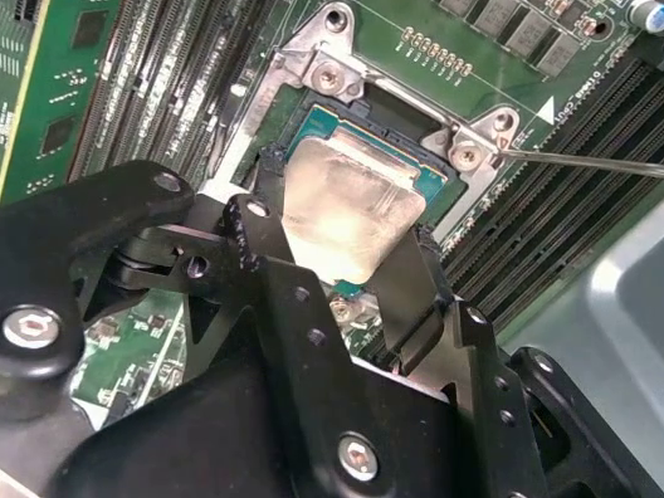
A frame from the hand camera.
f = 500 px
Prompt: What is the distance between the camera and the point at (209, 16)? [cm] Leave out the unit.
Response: 12.5

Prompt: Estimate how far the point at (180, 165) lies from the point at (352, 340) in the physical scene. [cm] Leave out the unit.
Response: 9.4

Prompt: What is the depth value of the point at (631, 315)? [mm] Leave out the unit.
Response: 162

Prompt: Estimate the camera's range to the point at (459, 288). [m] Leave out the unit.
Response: 0.181

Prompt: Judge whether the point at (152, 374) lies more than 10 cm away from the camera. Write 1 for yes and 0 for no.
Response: 1

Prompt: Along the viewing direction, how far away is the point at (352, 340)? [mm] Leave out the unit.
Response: 195

